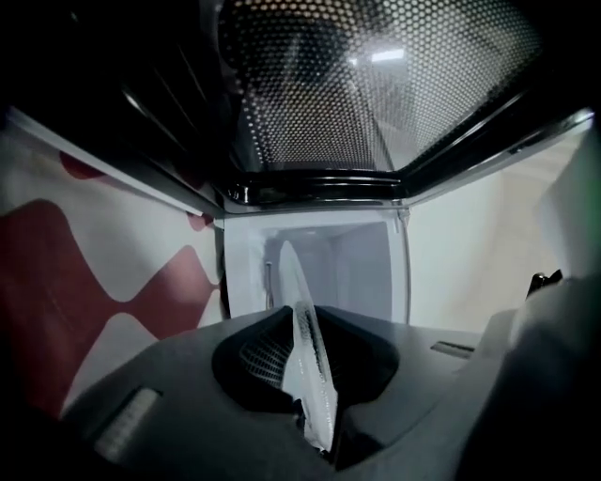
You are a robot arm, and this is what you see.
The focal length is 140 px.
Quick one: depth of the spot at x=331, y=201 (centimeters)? 12.4 cm
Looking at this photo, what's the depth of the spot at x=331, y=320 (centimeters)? 7.9 cm
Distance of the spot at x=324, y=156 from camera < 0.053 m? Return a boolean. false
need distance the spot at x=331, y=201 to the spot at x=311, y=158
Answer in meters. 0.043 m
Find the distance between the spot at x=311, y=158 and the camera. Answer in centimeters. 9.6 cm
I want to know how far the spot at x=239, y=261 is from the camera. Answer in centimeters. 16.3 cm
